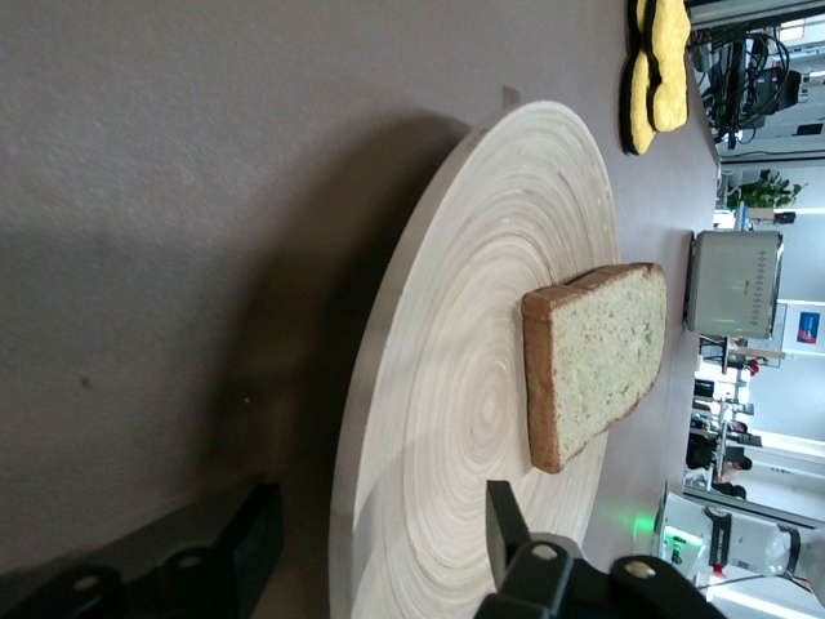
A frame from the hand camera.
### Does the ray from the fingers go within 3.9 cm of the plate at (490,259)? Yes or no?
No.

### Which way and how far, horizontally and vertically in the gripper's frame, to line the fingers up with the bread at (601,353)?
Right 12.8 cm, up 2.4 cm.

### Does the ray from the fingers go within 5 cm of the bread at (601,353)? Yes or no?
No.

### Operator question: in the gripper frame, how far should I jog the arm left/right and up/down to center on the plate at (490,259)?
Right 4.6 cm, up 8.2 cm.

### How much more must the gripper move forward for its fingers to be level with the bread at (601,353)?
Roughly 15.8 cm.

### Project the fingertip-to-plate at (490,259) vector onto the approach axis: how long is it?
Roughly 8.6 cm.

